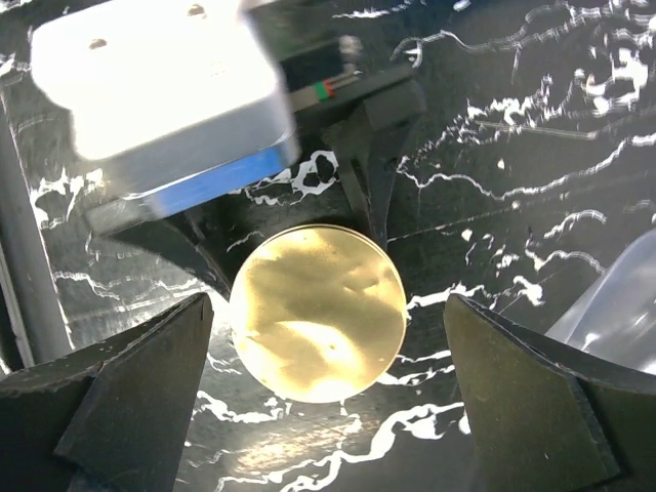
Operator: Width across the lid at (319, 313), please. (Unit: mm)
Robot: 80 mm
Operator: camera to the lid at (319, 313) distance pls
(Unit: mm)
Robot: 182 mm
